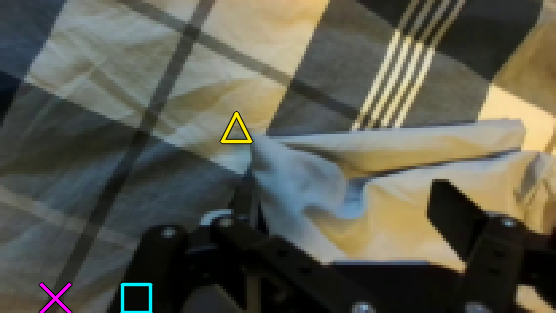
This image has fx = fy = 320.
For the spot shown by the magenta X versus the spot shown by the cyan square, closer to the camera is the spot shown by the cyan square.
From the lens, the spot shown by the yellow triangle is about two hundred thirty-nine millimetres away.
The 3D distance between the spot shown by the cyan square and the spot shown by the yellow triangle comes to one hundred sixty-nine millimetres.
